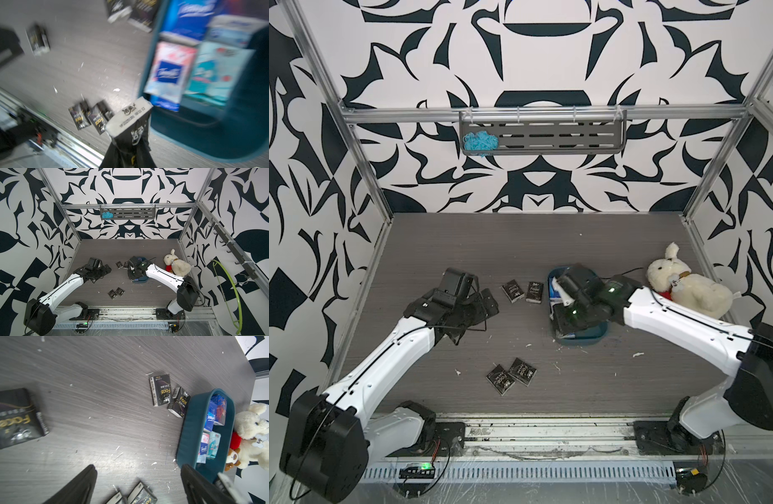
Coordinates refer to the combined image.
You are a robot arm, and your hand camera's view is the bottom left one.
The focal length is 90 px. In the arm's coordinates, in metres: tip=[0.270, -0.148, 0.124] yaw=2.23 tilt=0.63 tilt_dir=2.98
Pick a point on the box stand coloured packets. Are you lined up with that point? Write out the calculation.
Box stand coloured packets: at (209, 418)
Going straight down, the gripper lands at: (111, 440)
Offset right in the picture: about 0.234 m
Offset up in the picture: about 0.038 m
Picture right, in the arm's axes = (cos(yaw), sin(yaw)) = (cos(2.23), sin(2.23)) = (-0.612, 0.790)
Picture up, in the arm's axes = (-sin(yaw), cos(yaw)) = (-0.790, -0.612)
Move = offset right * picture right + offset up * picture up = 0.234 * (-0.612, 0.790) + 0.038 * (-0.790, -0.612) = (-0.173, 0.162) m
Target = tip + move = (0.270, -0.148) + (-0.173, 0.162) = (0.097, 0.014) m
Distance to move = sqrt((-0.173)^2 + 0.162^2) = 0.237 m
Lined up (within 0.02 m)? 0.237 >= 0.02, so no
